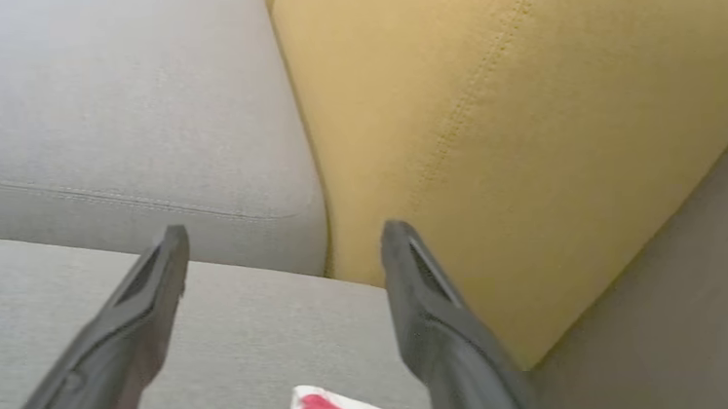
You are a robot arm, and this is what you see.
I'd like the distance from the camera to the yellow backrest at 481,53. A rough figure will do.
approximately 417 millimeters
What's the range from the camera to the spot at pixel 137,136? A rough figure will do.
approximately 490 millimeters
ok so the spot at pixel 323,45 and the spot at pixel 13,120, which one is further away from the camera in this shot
the spot at pixel 323,45
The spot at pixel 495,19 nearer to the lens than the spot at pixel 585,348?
yes
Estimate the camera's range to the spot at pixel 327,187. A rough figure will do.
approximately 619 millimeters
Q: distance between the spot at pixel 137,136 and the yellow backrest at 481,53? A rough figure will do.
approximately 352 millimeters
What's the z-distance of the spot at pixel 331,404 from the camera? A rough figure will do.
approximately 259 millimeters
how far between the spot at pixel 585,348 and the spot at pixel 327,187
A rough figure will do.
approximately 373 millimeters
